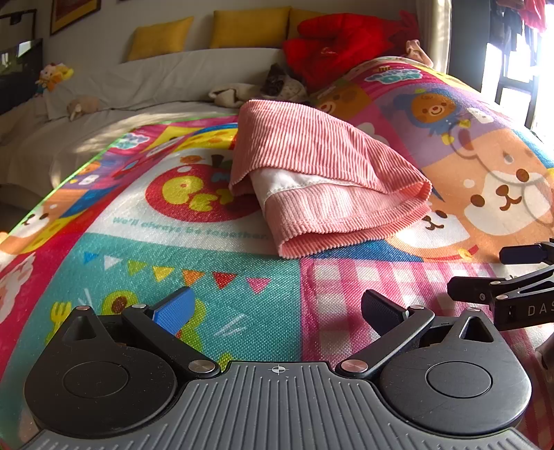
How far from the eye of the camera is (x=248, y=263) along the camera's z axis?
0.186 metres

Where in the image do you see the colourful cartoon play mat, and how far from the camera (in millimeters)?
(207, 277), 173 millimeters

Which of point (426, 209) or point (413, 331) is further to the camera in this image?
point (426, 209)

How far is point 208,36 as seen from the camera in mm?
1091

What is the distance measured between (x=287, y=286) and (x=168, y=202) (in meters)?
0.145

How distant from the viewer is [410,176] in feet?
0.768

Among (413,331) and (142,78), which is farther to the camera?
(142,78)

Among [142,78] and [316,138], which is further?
[142,78]

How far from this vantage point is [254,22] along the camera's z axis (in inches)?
38.65

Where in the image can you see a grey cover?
(155, 90)

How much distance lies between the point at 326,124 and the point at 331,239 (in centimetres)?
14.8

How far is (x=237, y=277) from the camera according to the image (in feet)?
0.575

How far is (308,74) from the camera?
0.856m

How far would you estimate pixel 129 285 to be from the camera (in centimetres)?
15.7

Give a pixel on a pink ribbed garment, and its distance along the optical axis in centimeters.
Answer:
(321, 172), 22.4 centimeters

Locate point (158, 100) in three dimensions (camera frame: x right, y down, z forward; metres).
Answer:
(-0.614, -0.661, 1.114)

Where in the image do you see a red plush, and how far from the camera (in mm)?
(339, 41), 778 mm

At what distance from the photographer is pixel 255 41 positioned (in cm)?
102.3

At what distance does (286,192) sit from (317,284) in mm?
74

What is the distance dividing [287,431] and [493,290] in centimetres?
15.3

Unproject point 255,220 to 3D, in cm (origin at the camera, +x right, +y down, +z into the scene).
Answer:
(-2.0, -0.7, 22.7)

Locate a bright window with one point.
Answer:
(519, 69)
